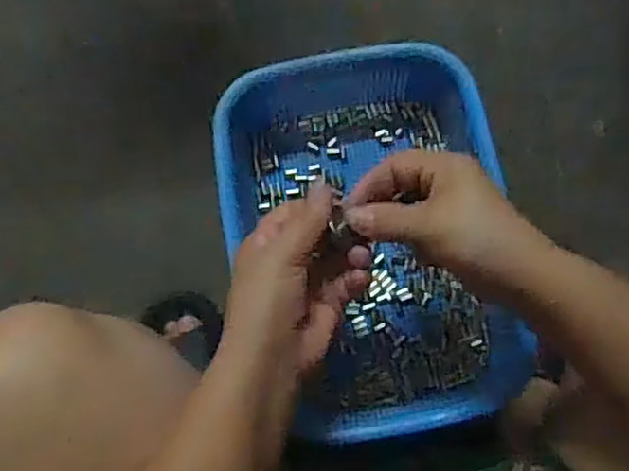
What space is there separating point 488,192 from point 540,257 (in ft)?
0.166

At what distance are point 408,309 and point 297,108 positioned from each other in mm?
198

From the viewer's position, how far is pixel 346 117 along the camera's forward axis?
0.590m

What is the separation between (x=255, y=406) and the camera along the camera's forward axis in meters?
0.383

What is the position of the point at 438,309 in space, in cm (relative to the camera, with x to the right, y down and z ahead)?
(10.2, 6.1, 55.2)

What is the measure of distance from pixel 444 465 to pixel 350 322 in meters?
0.134

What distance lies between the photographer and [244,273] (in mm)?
414

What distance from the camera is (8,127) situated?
3.489 feet

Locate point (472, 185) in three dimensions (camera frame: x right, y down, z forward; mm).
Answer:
(96, -30, 408)

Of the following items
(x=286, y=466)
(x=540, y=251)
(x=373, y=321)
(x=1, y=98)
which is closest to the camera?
(x=540, y=251)

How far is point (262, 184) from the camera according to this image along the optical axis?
22.73 inches

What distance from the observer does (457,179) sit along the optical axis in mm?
409

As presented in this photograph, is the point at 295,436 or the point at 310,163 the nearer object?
the point at 295,436

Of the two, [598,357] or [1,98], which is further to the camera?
[1,98]

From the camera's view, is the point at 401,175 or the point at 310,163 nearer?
the point at 401,175

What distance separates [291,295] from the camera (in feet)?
1.309

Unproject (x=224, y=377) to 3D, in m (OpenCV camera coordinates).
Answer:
(-0.051, 0.081, 0.385)

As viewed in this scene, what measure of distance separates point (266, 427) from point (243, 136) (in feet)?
0.899

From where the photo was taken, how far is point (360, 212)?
1.377 feet

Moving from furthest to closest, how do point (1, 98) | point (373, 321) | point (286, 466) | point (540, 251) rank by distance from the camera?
point (1, 98) → point (373, 321) → point (286, 466) → point (540, 251)

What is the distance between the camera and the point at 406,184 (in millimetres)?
414

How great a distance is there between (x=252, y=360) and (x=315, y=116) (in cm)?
27.1

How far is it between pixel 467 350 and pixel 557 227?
0.462 meters
